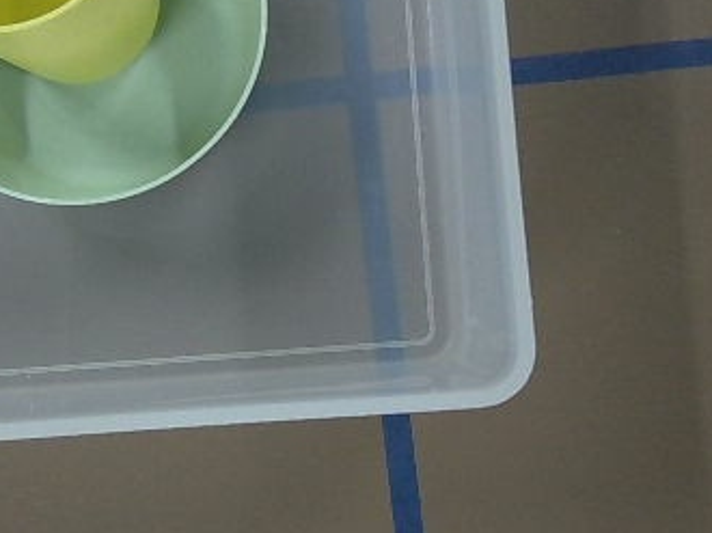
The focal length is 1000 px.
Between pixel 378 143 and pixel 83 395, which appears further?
pixel 378 143

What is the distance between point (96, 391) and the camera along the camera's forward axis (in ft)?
1.053

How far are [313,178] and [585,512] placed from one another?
0.494 feet

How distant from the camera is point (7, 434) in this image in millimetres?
248

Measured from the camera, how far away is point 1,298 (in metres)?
0.351

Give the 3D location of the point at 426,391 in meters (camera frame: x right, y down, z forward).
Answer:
(0.018, 0.032, 0.256)

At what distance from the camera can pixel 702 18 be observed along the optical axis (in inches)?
14.21

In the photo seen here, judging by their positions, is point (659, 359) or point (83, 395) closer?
point (83, 395)

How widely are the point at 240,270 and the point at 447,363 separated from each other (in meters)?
0.082

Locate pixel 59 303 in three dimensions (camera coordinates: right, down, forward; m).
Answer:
(-0.104, 0.013, 0.351)

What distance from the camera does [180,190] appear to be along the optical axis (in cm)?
35.5

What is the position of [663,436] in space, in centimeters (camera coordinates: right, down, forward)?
(10.7, 6.0, 35.0)

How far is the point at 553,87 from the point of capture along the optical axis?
14.12 inches

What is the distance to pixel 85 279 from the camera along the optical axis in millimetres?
352

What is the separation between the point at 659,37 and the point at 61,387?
24.4 centimetres

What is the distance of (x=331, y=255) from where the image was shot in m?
0.353

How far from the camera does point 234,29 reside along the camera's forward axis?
35.5cm

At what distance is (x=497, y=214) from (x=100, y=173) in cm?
15.5

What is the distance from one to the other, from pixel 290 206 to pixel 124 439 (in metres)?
0.100

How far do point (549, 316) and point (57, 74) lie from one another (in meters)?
0.186
